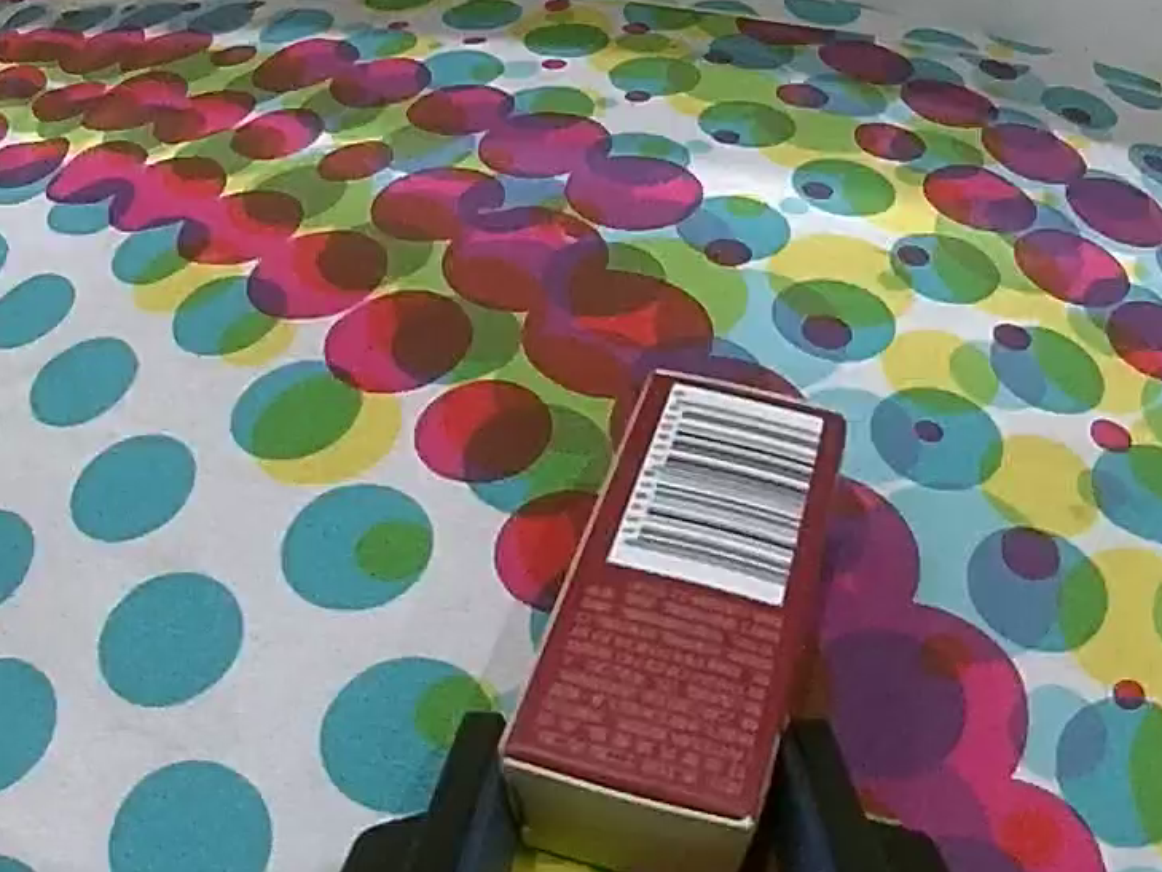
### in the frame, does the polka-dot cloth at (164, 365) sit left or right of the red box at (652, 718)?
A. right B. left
B

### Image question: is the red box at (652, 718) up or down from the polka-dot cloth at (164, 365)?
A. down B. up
A

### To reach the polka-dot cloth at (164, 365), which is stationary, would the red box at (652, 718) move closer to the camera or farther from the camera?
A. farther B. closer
A

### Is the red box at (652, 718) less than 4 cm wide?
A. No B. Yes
B

